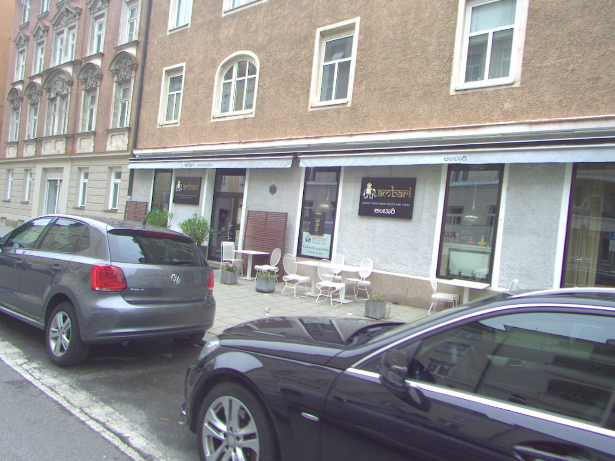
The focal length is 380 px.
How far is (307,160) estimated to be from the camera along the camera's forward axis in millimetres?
9998

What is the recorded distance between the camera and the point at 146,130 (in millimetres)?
14999

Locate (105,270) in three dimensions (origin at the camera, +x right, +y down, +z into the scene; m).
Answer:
(-1.93, 0.37, 3.68)

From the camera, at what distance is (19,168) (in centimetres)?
2214

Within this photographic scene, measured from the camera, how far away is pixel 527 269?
23.6 feet

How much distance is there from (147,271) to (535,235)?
6815 mm

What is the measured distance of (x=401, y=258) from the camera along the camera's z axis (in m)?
8.68

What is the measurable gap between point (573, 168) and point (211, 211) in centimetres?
1016

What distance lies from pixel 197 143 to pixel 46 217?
1250 centimetres

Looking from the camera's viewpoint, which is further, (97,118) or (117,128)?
(97,118)

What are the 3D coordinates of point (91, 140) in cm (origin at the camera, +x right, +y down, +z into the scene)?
(-971, -388, 1742)

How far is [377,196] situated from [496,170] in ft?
8.62

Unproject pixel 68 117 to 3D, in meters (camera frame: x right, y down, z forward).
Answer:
(-11.53, -5.25, 18.74)

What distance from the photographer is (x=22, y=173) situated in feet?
71.4

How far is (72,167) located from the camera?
1835cm

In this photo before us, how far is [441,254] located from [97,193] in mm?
14989

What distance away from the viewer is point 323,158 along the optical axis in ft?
31.9

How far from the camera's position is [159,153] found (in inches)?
560

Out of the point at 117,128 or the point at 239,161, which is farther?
the point at 117,128

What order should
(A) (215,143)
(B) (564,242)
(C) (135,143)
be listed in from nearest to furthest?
(B) (564,242) < (A) (215,143) < (C) (135,143)

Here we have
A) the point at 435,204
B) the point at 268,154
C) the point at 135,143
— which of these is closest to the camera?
the point at 435,204

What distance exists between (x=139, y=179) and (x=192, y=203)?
3.50 meters

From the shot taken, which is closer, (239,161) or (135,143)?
(239,161)
